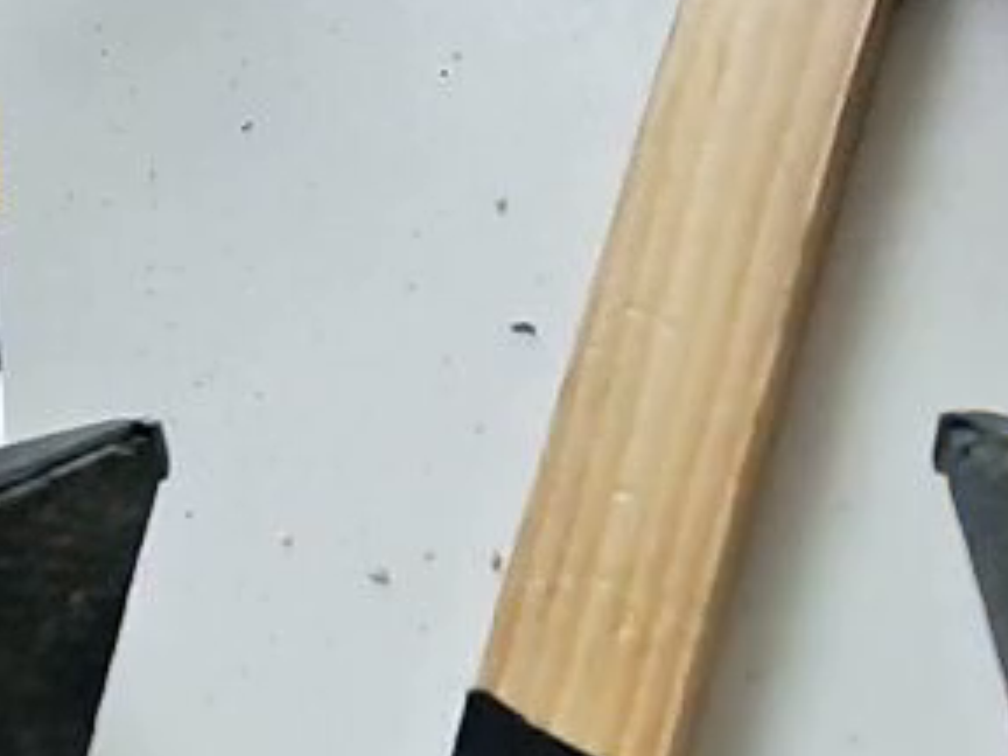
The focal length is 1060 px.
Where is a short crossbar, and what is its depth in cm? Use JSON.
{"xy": [694, 358], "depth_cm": 12.8}
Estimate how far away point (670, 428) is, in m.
0.13
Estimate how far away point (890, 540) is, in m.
0.12
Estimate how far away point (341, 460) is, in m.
0.15
